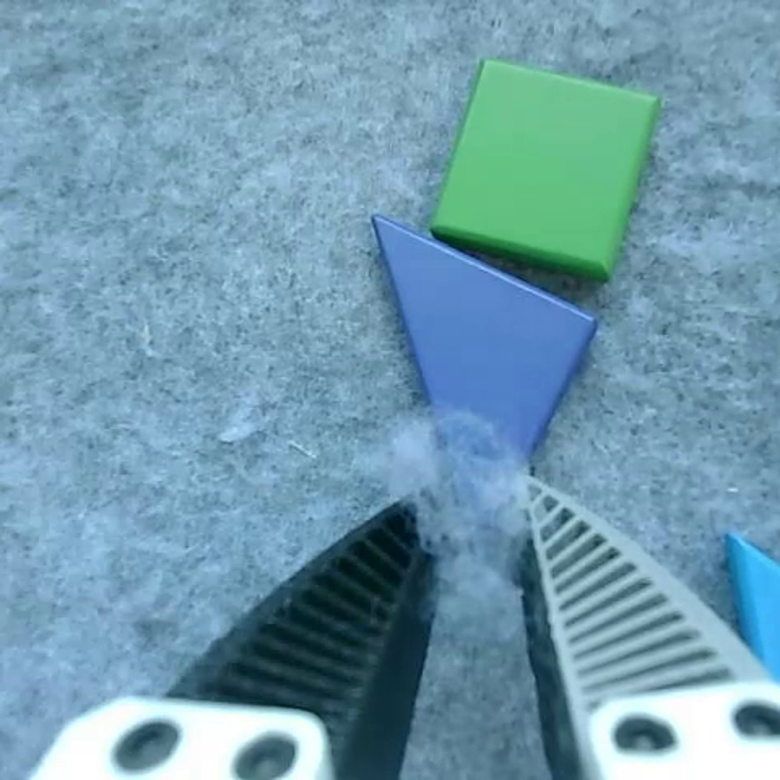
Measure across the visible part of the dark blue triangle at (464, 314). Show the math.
True size ≈ 2.6 cm
Edges: (425, 394), (489, 266)
Size in the image = √((489 − 425)² + (394 − 266)²) = 143 px
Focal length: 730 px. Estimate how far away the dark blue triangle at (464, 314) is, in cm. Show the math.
Depth = focal length × true size ÷ size in the image = 730 × 2.6 ÷ 143 = 13.3 cm
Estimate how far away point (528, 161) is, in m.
0.133
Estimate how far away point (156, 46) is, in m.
0.155
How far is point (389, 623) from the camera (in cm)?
9.6
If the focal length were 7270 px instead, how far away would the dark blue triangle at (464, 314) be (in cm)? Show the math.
Depth = focal length × true size ÷ size in the image = 7270 × 2.6 ÷ 143 = 132.2 cm
